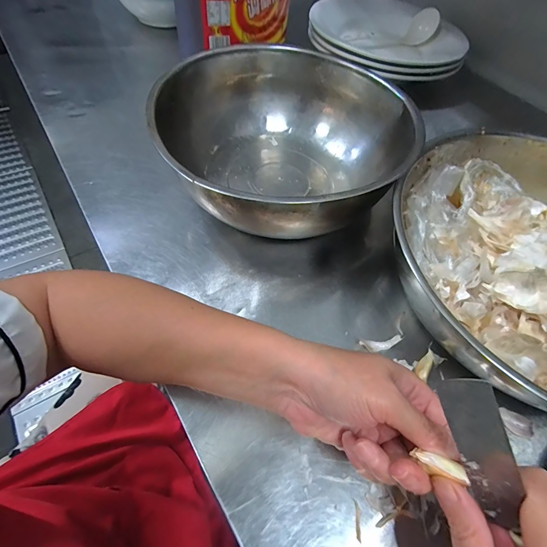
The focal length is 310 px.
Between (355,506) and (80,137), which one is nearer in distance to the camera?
(355,506)

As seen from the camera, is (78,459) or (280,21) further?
(280,21)

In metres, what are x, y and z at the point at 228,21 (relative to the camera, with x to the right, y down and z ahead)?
(-0.066, -0.370, 0.468)

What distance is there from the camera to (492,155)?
0.385 m

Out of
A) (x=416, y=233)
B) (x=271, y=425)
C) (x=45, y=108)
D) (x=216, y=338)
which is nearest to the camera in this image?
(x=216, y=338)

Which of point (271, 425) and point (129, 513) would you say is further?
point (129, 513)

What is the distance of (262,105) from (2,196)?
177.6 centimetres

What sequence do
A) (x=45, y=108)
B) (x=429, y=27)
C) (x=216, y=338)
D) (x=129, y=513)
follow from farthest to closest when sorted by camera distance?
(x=429, y=27)
(x=45, y=108)
(x=129, y=513)
(x=216, y=338)

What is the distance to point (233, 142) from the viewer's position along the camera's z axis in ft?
1.468

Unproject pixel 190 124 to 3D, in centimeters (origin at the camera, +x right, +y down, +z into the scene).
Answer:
(-10.3, -18.5, 39.3)

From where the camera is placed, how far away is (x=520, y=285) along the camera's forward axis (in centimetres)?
25.9

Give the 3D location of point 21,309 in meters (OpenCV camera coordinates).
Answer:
(-0.176, 0.025, 0.219)

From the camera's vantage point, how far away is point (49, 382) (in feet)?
1.745

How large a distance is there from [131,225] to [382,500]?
360mm

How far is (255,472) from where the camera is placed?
24.0cm

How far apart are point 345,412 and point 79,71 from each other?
71.2 centimetres

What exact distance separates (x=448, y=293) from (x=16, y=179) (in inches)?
81.37

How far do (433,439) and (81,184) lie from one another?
1.476 ft

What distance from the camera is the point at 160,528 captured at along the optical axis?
17.54 inches

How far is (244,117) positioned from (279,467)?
42.2 cm

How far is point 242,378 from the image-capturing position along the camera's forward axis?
8.66 inches

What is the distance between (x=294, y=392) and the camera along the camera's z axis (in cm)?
20.6

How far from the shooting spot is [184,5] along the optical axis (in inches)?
19.48
